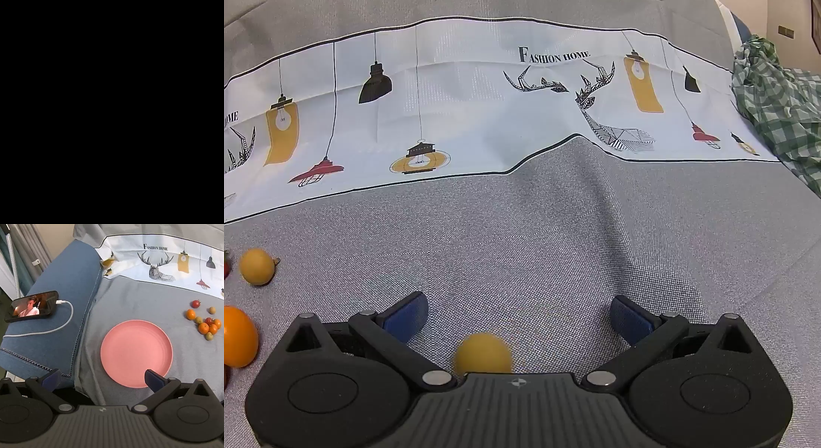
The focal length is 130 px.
What distance separates the blue cushion seen at (x=59, y=320) from the camera?
(A) 93.9 cm
(B) 51.1 cm
(C) 27.8 cm
(D) 172.6 cm
C
50 cm — is the empty pink plate seen at (x=136, y=353) closer than that to the camera?
(A) No
(B) Yes
B
how far past point (x=49, y=343) is point (x=199, y=322), depth-wise
(A) 77.2 cm
(B) 21.5 cm
(C) 40.7 cm
(D) 11.3 cm
D
Depth reading at the phone seen at (x=32, y=307)?
(A) 26.5 cm
(B) 50.9 cm
A
